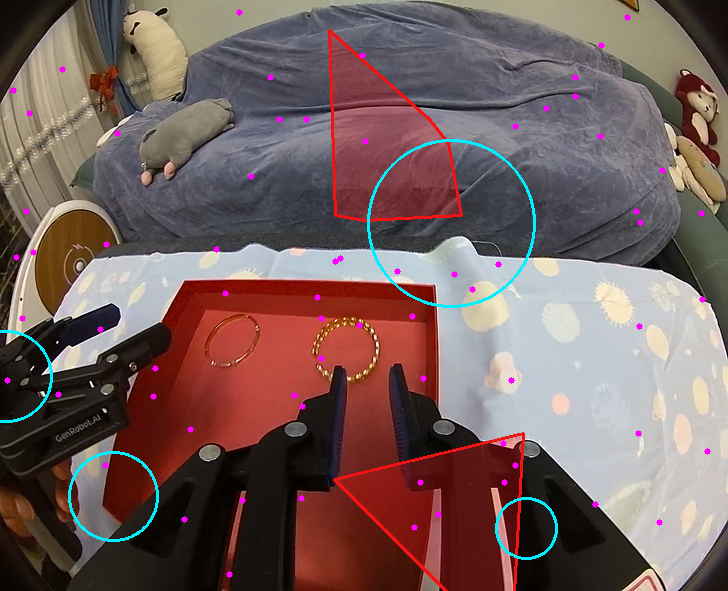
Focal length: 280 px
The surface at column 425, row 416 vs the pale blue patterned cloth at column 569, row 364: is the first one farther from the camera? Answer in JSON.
{"value": false}

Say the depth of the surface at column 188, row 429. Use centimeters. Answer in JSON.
{"value_cm": 19.8}

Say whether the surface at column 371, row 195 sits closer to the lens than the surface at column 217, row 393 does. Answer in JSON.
{"value": false}

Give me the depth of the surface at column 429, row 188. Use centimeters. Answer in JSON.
{"value_cm": 64.5}

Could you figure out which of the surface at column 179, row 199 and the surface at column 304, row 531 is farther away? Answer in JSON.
{"value": "surface at column 179, row 199"}

